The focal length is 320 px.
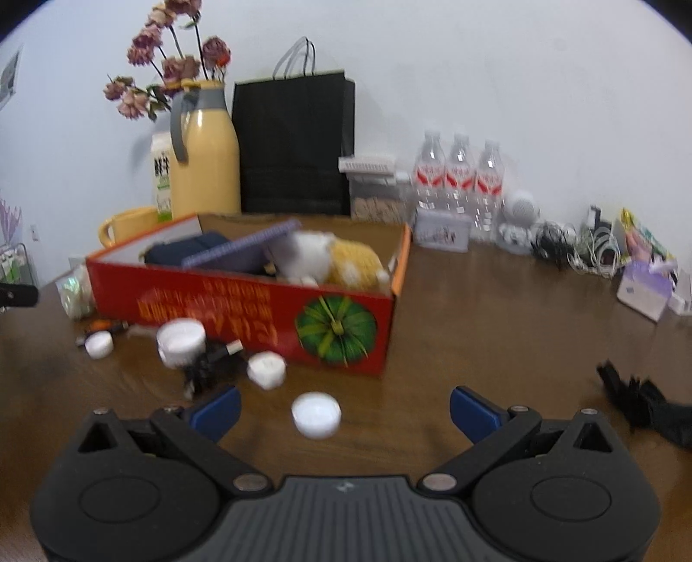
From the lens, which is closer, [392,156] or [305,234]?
[305,234]

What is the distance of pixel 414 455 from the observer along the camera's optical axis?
0.179 meters

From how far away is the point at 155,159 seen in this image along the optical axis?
553 millimetres

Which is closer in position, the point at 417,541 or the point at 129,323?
the point at 417,541

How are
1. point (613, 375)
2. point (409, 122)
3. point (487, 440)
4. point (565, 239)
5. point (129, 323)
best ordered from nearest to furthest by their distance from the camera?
point (487, 440) → point (613, 375) → point (129, 323) → point (565, 239) → point (409, 122)

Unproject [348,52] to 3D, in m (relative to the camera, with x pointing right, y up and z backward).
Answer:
(0.003, 0.575, -0.541)

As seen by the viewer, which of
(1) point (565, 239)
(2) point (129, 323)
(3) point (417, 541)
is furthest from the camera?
(1) point (565, 239)

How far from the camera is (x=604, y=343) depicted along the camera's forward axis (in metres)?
0.295

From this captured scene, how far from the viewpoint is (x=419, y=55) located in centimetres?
51.5

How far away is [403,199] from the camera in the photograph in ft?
1.840

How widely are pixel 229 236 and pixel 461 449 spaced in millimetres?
429

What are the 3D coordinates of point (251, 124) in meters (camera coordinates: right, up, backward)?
(-0.199, 0.392, -0.568)

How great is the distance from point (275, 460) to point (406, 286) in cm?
28.6

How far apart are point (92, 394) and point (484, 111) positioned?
0.789m

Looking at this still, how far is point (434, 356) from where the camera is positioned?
27.2 centimetres

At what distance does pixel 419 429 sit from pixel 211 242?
29.9cm

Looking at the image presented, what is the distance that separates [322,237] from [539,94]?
0.639 m

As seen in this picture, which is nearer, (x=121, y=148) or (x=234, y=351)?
(x=234, y=351)

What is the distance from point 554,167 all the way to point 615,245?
0.722ft

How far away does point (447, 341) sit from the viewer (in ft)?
0.963

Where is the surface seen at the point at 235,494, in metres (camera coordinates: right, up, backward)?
(-0.021, -0.035, -0.052)

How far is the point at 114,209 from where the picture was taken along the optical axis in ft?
2.777

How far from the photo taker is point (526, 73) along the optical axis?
47.4 cm
